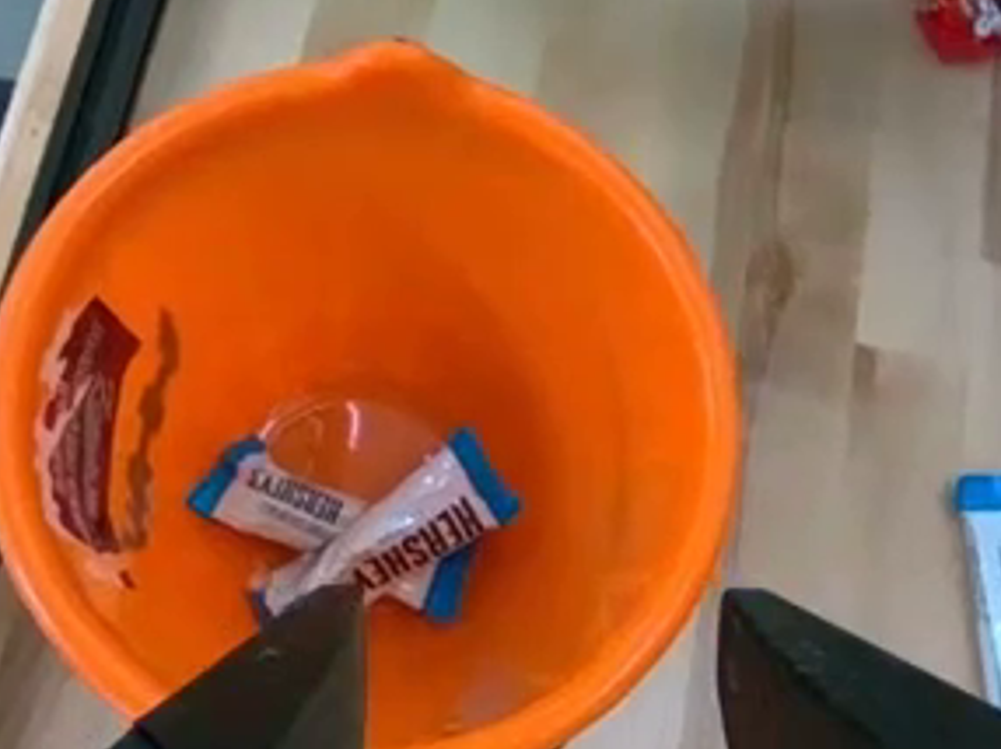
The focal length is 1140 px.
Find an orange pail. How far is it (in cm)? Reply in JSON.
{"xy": [628, 323], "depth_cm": 28.4}
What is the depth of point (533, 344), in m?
0.33
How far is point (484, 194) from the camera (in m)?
0.29
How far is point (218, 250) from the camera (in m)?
0.30
